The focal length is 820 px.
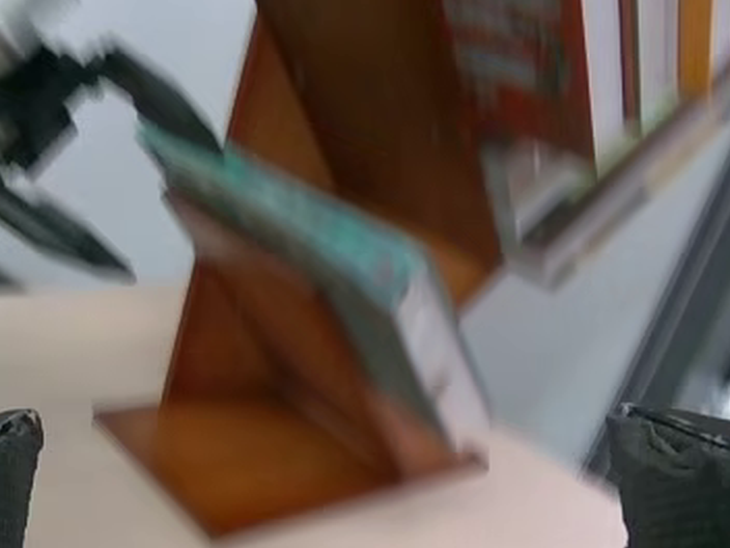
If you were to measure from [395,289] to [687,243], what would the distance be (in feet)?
1.857

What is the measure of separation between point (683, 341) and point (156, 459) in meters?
0.574

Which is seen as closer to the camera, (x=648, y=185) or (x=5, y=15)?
(x=5, y=15)

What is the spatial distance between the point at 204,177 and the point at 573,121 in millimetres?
181

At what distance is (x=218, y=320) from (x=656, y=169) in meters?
0.313

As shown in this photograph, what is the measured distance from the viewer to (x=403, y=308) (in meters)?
0.384

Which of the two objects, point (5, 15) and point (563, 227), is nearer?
point (5, 15)

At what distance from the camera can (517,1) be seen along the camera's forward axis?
392 mm

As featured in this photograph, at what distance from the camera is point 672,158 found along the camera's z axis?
0.526 m

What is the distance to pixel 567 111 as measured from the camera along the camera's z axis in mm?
415

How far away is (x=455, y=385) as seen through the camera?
1.421ft

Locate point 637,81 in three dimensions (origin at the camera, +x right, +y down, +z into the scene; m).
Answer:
(0.126, -0.089, 0.416)

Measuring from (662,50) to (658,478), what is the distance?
36.6 cm

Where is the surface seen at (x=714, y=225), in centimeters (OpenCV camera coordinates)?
(33.5, -4.5, 85.7)

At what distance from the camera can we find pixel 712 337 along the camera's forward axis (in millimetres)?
887

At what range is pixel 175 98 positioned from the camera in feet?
1.321

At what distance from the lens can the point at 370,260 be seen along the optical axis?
0.381 m

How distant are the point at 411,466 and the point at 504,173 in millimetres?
227

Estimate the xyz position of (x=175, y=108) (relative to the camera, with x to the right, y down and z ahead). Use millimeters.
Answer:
(-93, -81, 402)

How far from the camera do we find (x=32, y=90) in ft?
1.208
